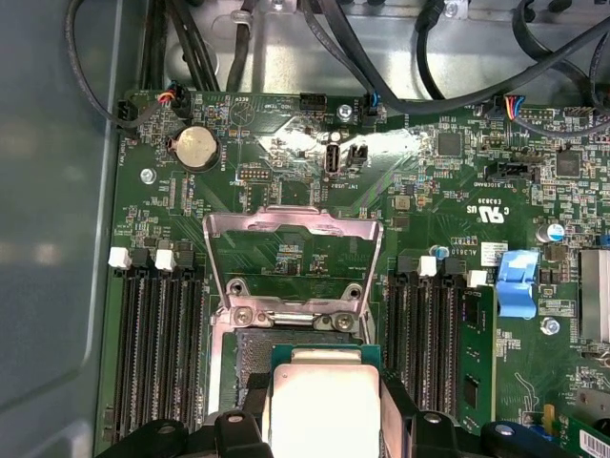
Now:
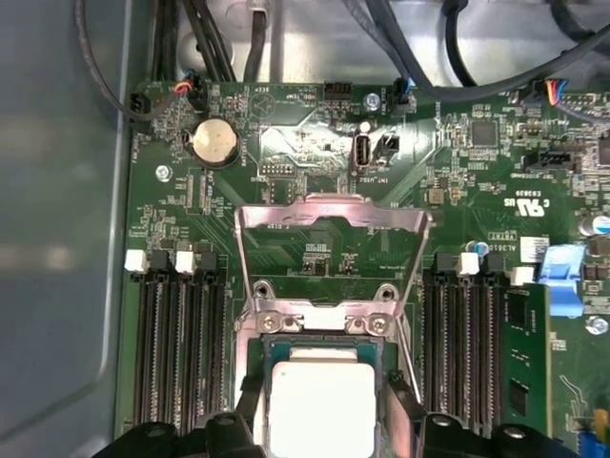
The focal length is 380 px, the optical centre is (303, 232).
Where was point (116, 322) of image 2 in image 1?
[101, 314]
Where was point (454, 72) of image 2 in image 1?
[424, 85]
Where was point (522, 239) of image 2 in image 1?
[483, 244]
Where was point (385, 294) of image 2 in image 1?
[353, 293]
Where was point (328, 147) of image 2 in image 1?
[302, 154]
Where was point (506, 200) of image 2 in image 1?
[469, 207]
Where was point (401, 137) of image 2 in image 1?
[371, 147]
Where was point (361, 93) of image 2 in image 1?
[335, 104]
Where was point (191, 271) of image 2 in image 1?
[170, 268]
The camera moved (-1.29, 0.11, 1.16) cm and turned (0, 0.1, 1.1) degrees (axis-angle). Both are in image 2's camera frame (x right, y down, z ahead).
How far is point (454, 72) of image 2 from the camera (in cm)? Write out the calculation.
In image 1: (424, 85)
Lens distortion: small
Without the rotation = (424, 85) rotated by (0, -0.1, -1.1) degrees = (420, 83)
Shift in x = 420 - 454 = -34 px
Pixels from centre = 420 - 303 = 117 px
Depth = (focal length * move right - pixels from centre * move ahead) / shift = (380 * (-1.29) - 117 * 1.16) / (-34) = (-490.2 - 135.72) / (-34) = -625.92 / (-34) = 18.4 cm
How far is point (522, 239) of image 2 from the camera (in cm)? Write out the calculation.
In image 1: (483, 244)
Lens distortion: small
Without the rotation = (483, 244) rotated by (0, -0.1, -1.1) degrees = (482, 241)
Shift in x = 482 - 522 = -40 px
Pixels from centre = 482 - 303 = 179 px
Depth = (focal length * move right - pixels from centre * move ahead) / shift = (380 * (-1.29) - 179 * 1.16) / (-40) = (-490.2 - 207.64) / (-40) = -697.84 / (-40) = 17.4 cm
